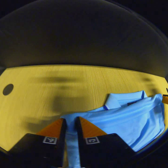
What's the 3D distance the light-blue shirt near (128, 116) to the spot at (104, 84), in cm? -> 13.5 cm.
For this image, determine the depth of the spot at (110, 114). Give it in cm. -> 14.8 cm.
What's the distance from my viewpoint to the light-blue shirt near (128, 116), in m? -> 0.150 m.
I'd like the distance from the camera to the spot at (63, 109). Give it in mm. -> 169 mm.
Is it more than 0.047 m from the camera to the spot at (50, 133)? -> Yes.
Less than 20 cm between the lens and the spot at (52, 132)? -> Yes.
